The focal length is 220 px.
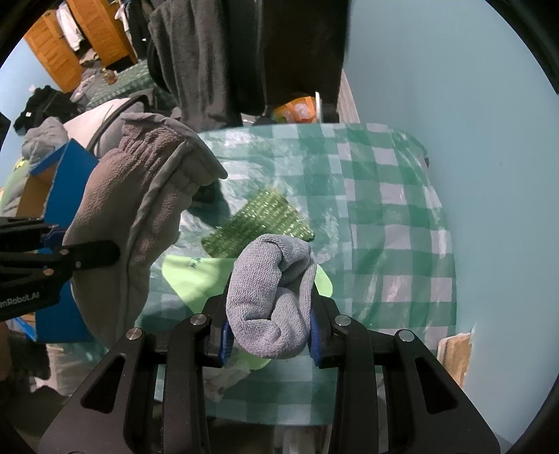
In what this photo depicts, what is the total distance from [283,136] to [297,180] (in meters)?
0.076

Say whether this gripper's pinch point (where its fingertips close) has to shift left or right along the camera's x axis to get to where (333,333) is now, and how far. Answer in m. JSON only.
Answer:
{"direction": "right", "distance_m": 0.023}

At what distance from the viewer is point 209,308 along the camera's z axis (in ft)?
0.281

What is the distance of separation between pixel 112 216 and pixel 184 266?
13.1cm

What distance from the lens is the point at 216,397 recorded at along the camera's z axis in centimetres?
17.9

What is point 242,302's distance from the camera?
0.258 feet

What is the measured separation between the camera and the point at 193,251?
24.4 cm

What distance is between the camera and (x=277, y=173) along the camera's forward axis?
0.870 feet

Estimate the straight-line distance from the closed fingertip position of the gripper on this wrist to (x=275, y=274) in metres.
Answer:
0.045

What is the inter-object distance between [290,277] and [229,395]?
0.190 metres

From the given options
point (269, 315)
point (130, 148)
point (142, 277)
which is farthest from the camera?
point (142, 277)

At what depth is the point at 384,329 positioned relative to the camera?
188mm

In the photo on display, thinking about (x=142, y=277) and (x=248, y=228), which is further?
(x=248, y=228)

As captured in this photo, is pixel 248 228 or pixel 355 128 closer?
pixel 248 228

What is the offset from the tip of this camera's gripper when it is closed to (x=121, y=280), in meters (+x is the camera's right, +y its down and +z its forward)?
(-0.112, 0.004, 0.001)

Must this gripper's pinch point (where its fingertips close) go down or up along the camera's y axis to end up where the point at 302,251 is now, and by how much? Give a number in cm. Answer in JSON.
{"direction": "up", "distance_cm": 2.5}

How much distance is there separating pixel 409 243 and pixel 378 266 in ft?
0.165

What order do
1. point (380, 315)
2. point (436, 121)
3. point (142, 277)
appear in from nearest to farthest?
point (142, 277) → point (380, 315) → point (436, 121)

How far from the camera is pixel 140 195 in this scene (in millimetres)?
121

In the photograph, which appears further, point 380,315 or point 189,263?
point 189,263

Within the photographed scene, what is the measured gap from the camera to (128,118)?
0.110 metres

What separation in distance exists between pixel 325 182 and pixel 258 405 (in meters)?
0.272

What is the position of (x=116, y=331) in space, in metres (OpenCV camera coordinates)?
(-0.130, 0.089, 0.132)

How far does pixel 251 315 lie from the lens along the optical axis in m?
0.077

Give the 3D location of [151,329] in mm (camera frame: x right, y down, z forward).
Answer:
(-147, 128, 217)

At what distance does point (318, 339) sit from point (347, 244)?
0.169 meters

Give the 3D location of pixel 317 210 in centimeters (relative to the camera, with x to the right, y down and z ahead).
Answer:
(5.4, -1.8, 24.2)
